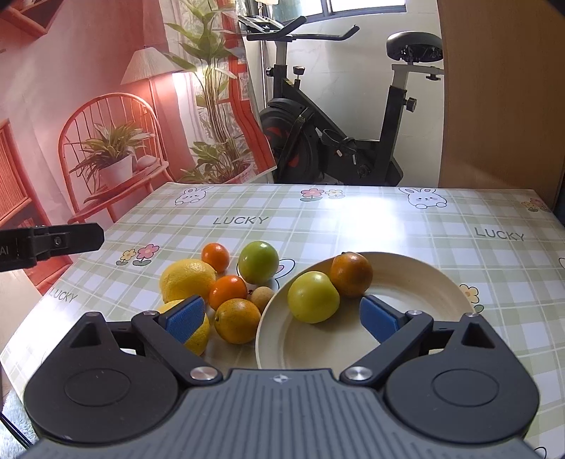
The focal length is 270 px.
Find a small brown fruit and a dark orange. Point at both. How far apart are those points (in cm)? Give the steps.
Small brown fruit: at (262, 294), depth ≈ 25.4 cm
Dark orange: at (351, 274), depth ≈ 23.6 cm
Difference across the image ≈ 8.6 cm
Depth difference = 25.4 - 23.6 = 1.8 cm
Straight-line distance = √(difference across the image² + depth difference²) = √(8.6² + 1.8²) = 8.8 cm
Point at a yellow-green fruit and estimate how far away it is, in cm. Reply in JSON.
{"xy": [313, 297], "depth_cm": 21.7}
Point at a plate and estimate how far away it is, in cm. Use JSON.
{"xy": [406, 282], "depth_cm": 24.5}
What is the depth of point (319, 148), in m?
1.179
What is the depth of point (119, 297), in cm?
30.7
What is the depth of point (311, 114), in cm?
107.0
